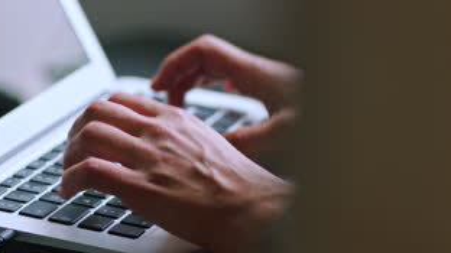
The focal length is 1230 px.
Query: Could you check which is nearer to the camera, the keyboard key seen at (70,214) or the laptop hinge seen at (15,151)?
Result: the keyboard key
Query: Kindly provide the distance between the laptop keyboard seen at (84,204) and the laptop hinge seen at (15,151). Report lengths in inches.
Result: 4.9 inches
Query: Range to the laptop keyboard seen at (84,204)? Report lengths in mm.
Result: 811 millimetres
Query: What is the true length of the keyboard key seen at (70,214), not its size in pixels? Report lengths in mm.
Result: 26 millimetres
